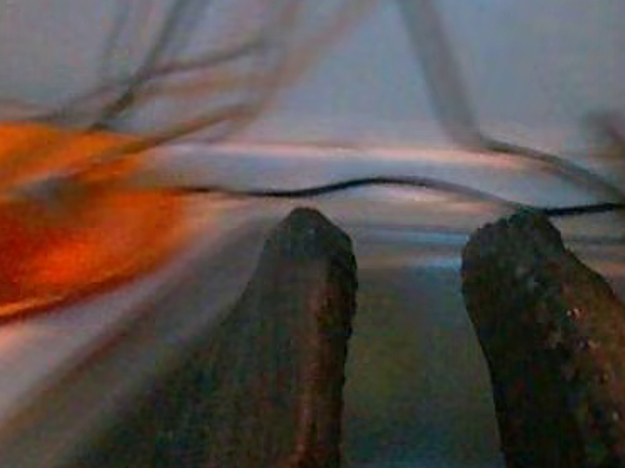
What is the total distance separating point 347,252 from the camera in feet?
0.317

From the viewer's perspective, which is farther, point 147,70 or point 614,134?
point 147,70

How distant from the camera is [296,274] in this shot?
8.2cm

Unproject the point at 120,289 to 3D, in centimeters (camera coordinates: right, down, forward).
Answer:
(-9.7, 2.8, 35.5)

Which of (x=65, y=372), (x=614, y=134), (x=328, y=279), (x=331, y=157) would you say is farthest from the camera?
(x=331, y=157)

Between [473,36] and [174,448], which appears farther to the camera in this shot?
[473,36]

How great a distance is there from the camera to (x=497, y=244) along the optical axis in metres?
0.091

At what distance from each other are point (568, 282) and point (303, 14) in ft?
1.333

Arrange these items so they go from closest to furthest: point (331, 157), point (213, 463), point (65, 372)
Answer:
point (213, 463), point (65, 372), point (331, 157)

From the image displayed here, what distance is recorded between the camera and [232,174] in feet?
1.667

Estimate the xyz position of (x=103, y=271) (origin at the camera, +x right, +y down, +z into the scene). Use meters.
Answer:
(-0.111, 0.019, 0.372)

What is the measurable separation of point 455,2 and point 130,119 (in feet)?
0.833

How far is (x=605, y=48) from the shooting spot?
390 mm

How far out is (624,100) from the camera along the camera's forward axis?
0.398m

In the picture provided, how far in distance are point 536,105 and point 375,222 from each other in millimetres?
128

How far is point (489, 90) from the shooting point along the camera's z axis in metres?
0.426

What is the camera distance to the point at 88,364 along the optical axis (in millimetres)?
283

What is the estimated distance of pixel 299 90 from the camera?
1.557 ft

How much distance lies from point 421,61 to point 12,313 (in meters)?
0.282

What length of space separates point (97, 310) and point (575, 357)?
29.5cm

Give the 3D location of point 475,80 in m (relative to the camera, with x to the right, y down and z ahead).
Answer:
(0.107, -0.101, 0.427)

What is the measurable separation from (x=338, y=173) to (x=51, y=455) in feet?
0.948
